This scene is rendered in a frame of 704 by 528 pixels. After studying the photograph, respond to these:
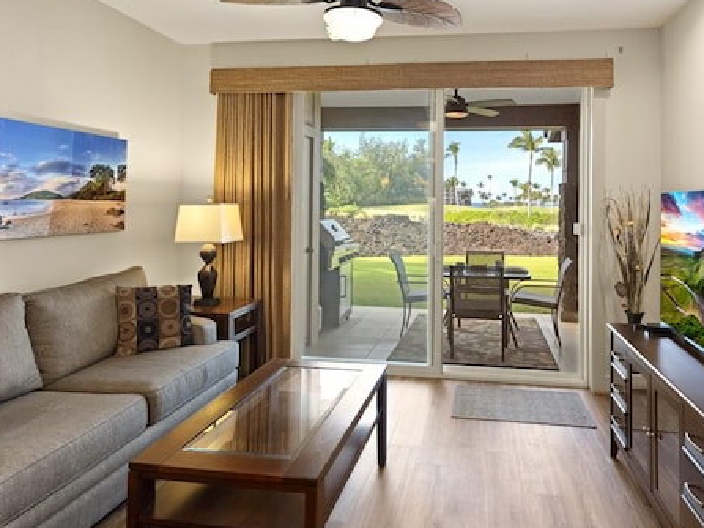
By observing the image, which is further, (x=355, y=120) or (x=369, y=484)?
(x=355, y=120)

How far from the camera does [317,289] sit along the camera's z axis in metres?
5.04

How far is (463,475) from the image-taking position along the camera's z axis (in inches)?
119

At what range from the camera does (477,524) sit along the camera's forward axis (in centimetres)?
255

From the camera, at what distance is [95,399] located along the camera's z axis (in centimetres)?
271

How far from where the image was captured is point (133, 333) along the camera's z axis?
11.6 ft

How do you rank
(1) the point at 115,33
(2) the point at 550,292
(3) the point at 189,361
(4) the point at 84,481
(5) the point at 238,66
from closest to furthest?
(4) the point at 84,481
(3) the point at 189,361
(1) the point at 115,33
(5) the point at 238,66
(2) the point at 550,292

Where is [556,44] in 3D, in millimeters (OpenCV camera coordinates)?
(1519, -1625, 4254)

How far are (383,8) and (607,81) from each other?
7.18 feet

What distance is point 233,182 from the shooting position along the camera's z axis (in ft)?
15.6

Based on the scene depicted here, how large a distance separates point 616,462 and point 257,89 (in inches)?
143

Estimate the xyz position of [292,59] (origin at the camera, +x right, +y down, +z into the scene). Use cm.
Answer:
(-48, -165, 464)

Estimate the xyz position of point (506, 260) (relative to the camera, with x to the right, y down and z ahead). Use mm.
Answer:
(1592, -36, 6003)

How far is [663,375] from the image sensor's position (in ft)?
7.80

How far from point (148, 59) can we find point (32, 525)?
345 centimetres

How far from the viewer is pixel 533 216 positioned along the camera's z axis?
691 centimetres

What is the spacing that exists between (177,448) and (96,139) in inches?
97.4

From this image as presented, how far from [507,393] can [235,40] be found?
3478mm

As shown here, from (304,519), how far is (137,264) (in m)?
3.05

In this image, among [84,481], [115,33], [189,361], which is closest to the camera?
[84,481]

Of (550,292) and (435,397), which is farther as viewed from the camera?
(550,292)

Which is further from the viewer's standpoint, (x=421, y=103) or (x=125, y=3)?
(x=421, y=103)

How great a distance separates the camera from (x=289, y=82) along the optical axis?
15.1ft
